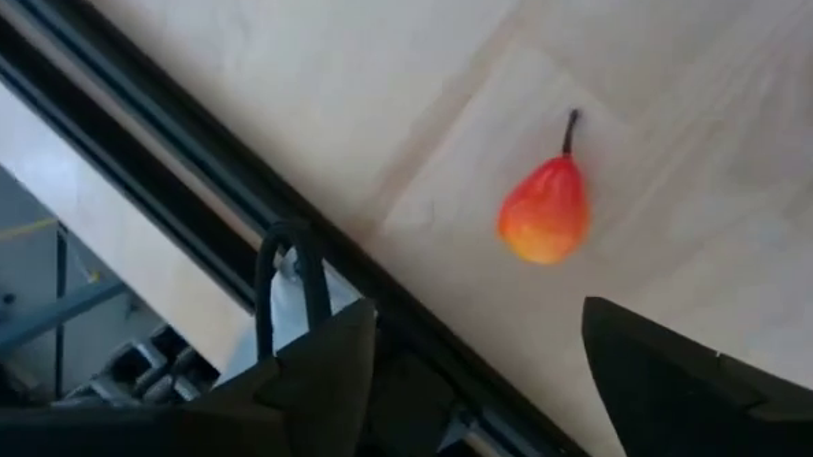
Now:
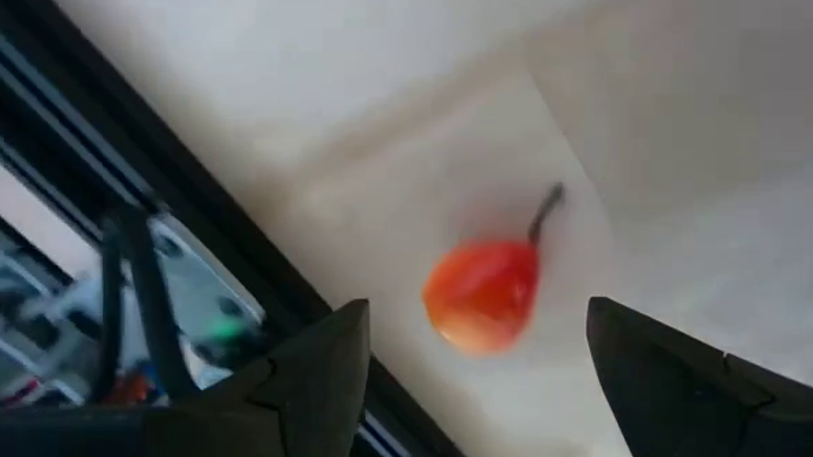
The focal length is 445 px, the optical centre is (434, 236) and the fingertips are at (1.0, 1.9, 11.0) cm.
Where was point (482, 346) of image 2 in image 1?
[554, 247]
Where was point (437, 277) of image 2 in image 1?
[502, 210]
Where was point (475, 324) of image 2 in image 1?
[544, 231]
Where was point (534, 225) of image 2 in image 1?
[565, 141]
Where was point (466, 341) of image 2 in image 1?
[539, 246]
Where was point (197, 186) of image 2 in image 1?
[314, 223]
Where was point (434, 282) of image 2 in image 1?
[503, 212]
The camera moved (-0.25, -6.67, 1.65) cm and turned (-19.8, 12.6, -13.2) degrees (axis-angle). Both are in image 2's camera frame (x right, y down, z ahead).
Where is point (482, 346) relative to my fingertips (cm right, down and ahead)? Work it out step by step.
Match in image 1: (554, 247)
Lens distortion: small
With the camera's turn undone = (554, 247) rotated by (19.8, -12.6, 13.2) degrees = (469, 108)
Disparity in y = 108 - 346 = -238 px
Pixels from centre = 108 - 236 = -128 px
Depth = (focal length * move down - pixels from centre * move ahead) / disparity = (445 * (-6.67) - (-128) * 1.65) / (-238) = (-2968.15 - (-211.2)) / (-238) = -2756.95 / (-238) = 11.6 cm
Right of the camera = (x - centre x) * depth / focal length = (482 - 434) * 11.6 / 445 = 1.3 cm
Down from the camera = (y - centre y) * depth / focal length = (346 - 236) * 11.6 / 445 = 2.9 cm
Offset = (right, down, depth) - fingertips = (1.3, 2.9, 11.6) - (1.0, 1.9, 11.0) = (0.3, 1.0, 0.6) cm
Between the fingers? maybe
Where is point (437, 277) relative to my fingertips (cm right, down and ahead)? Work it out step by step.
Match in image 1: (502, 210)
Lens distortion: small
With the camera's turn undone = (502, 210) rotated by (19.8, -12.6, 13.2) degrees = (428, 54)
Disparity in y = 54 - 277 = -223 px
Pixels from centre = 54 - 236 = -182 px
Depth = (focal length * move down - pixels from centre * move ahead) / disparity = (445 * (-6.67) - (-182) * 1.65) / (-223) = (-2968.15 - (-300.3)) / (-223) = -2667.85 / (-223) = 12.0 cm
Right of the camera = (x - centre x) * depth / focal length = (437 - 434) * 12.0 / 445 = 0.1 cm
Down from the camera = (y - centre y) * depth / focal length = (277 - 236) * 12.0 / 445 = 1.1 cm
Offset = (right, down, depth) - fingertips = (0.1, 1.1, 12.0) - (1.0, 1.9, 11.0) = (-0.9, -0.8, 1.0) cm
Between the fingers? maybe
